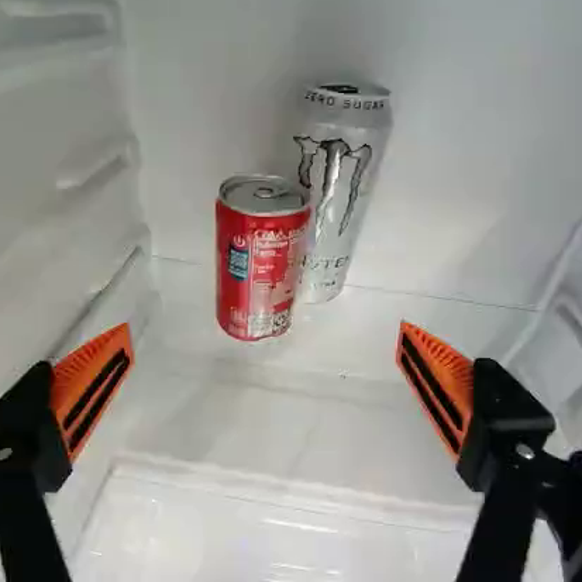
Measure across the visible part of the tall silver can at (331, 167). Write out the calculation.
Actual size: about 13.5 cm
Endpoints: (300, 286), (354, 83)
Apparent size = sqrt((354 - 300)^2 + (286 - 83)^2) = 210 px
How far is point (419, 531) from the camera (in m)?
0.302
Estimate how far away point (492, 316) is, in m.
0.315
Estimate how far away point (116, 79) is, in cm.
23.3
